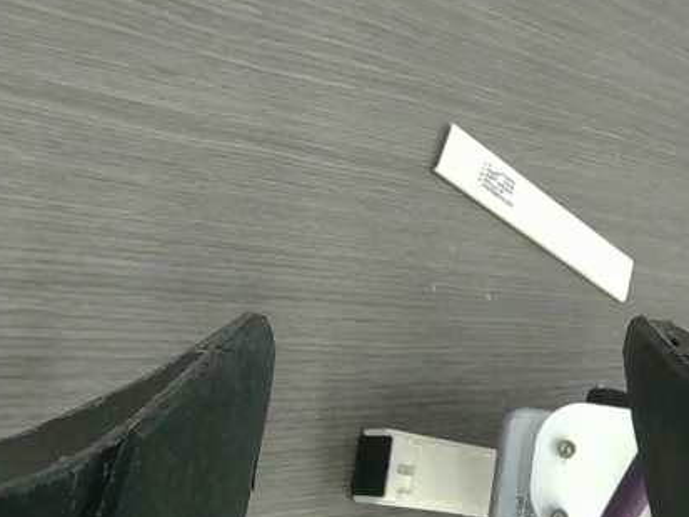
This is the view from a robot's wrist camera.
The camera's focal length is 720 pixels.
Query: Which sits in front relative to the camera, the spot at pixel (90, 344) or the spot at pixel (424, 271)? Reply in plain English.
Result: It's the spot at pixel (90, 344).
Query: Find the real distance, not the image one, between the spot at pixel (444, 414) and the spot at pixel (437, 337). Reply in plain English.
Result: Around 4cm, point to point.
Query: Depth to the spot at pixel (444, 414), please. Reply in plain English.
Result: The camera is 33cm from the spot at pixel (444, 414).
Query: Estimate the distance from the camera to the spot at pixel (536, 361). Reply in plain English.
Result: It's 37cm away.
